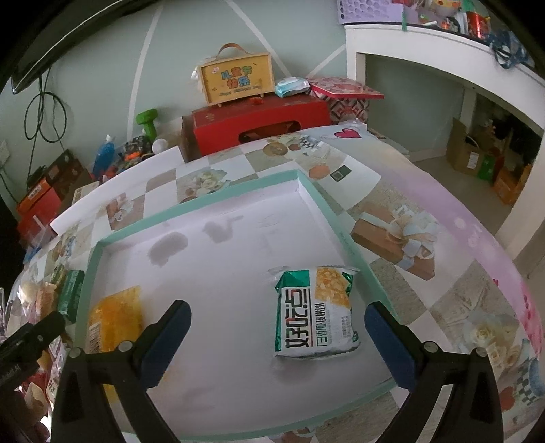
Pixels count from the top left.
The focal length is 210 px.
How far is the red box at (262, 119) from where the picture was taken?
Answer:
Maybe 41.6 cm.
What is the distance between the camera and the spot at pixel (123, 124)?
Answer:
It's about 46.2 cm away.
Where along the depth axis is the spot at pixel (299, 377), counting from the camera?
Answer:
12.5 cm, roughly.
